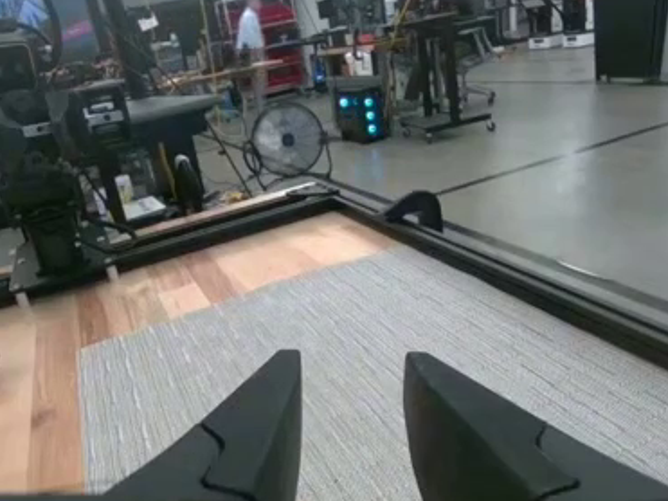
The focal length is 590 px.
> Could you estimate how far the spot at column 573, row 460 is from the camera?
(A) 31 millimetres (B) 67 millimetres
(B) 67 millimetres
> Depth estimate for the spot at column 98, row 442, please.
(A) 826 millimetres (B) 378 millimetres (C) 1807 millimetres
(B) 378 millimetres
> Between the spot at column 623, row 399 and the spot at column 98, row 442, what's the distance?
(A) 687 millimetres (B) 339 millimetres (C) 1391 millimetres (D) 167 millimetres
(B) 339 millimetres
> I'm trying to figure out if the spot at column 299, row 72 or the spot at column 623, row 399 is closer to the camera. Which?
(A) the spot at column 623, row 399 (B) the spot at column 299, row 72
(A) the spot at column 623, row 399
> camera to the spot at column 523, row 318 distance pls
(A) 1495 millimetres (B) 838 millimetres (C) 470 millimetres
(C) 470 millimetres
> How far is the spot at column 330, row 426 from where the picture was taken?
(A) 374 millimetres (B) 201 millimetres
(A) 374 millimetres
